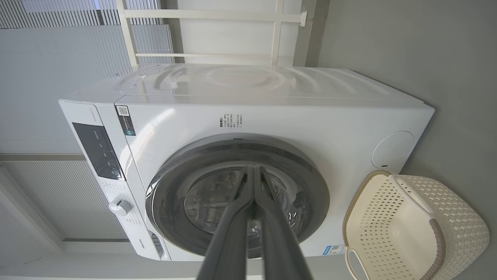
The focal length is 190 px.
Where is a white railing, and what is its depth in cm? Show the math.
Pixel: (277, 16)
Endpoints: (122, 33), (280, 33)
Size in the image = 280 - 122 = 158 px
Real size ~ 83.1 cm
Distance = focal length * real size / size in the image = 190 * 83.1 / 158 = 99.9 cm
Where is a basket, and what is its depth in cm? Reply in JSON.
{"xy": [416, 236], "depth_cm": 47.0}
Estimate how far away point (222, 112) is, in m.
0.37
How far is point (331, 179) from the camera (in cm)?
49.4
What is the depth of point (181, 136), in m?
0.40
